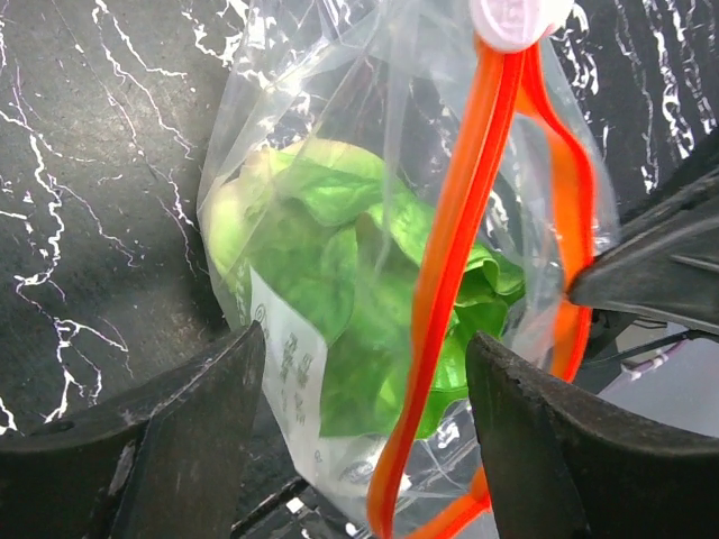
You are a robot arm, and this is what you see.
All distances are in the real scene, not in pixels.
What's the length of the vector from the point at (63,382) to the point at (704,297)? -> Roughly 31.4 centimeters.
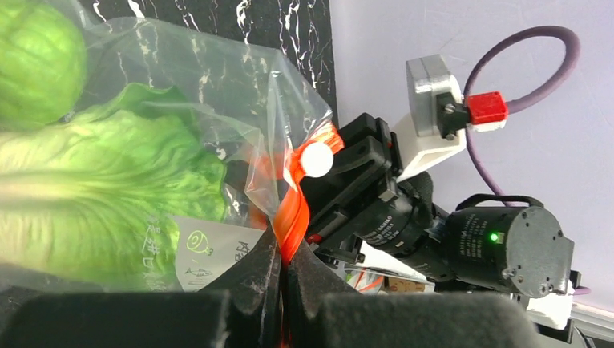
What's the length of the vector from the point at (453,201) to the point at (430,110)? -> Roughly 56.2 centimeters.
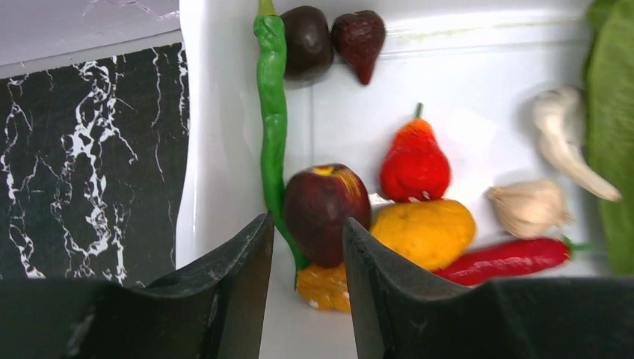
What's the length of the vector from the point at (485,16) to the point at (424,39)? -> Roughly 5.9 centimeters.
